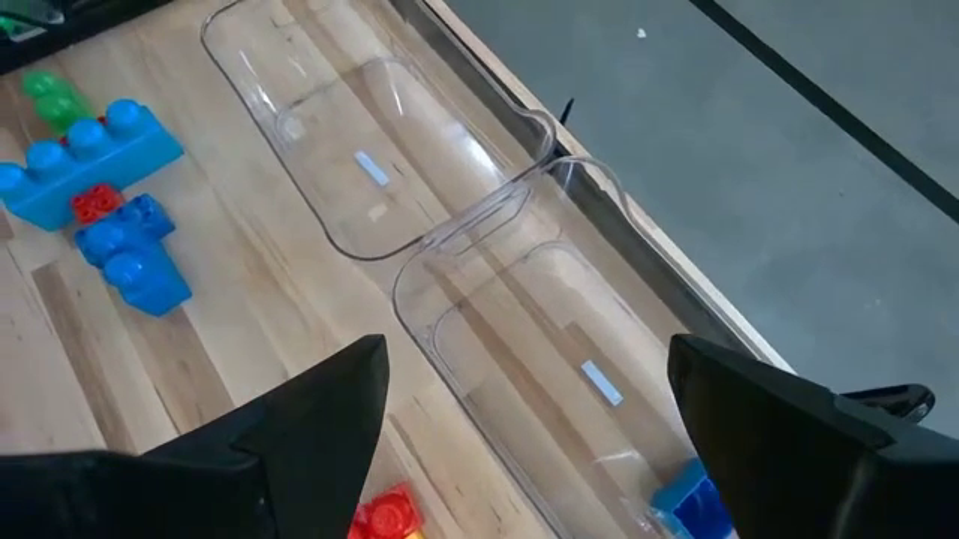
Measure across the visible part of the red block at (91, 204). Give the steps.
Real span ≈ 3.6 cm
Edge pixels: (74, 214), (116, 192)
Span in pixels = √((116 - 74)² + (214 - 192)²) = 47 px
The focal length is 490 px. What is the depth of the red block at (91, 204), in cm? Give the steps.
Depth = focal length · real span / span in pixels = 490 · 3.6 / 47 = 37.5 cm
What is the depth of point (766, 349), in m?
0.379
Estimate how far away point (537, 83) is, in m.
1.615
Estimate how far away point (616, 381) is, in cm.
37.9
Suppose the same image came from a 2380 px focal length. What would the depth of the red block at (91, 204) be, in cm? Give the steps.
Depth = focal length · real span / span in pixels = 2380 · 3.6 / 47 = 182.3 cm
